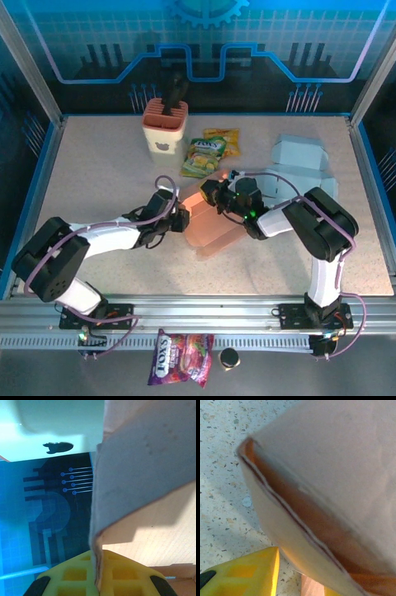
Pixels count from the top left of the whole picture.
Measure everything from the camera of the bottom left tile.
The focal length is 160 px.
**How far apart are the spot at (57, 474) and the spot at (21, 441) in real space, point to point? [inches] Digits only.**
21.0

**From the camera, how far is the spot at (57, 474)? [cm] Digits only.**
71.7

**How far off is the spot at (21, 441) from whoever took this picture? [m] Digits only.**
0.192

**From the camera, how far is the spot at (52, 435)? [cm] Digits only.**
19.2

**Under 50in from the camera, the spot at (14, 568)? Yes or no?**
yes

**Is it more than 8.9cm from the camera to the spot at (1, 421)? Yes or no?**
yes

